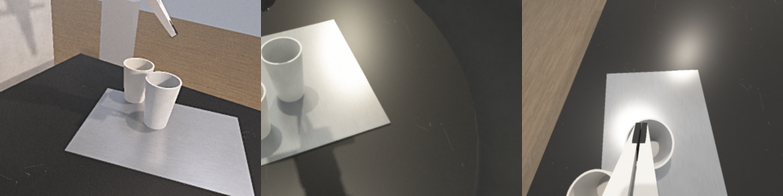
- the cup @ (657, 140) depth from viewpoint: 32.0 centimetres.
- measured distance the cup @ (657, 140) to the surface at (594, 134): 14.7 centimetres.
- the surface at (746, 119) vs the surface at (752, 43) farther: The surface at (752, 43).
